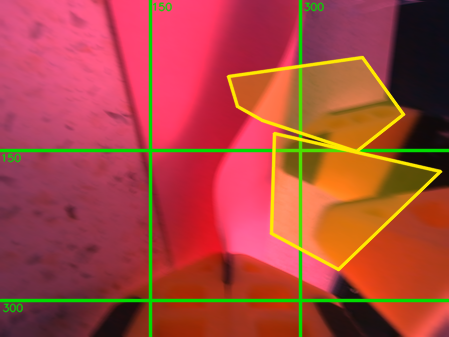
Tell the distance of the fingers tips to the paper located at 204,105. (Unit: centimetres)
5.5 centimetres
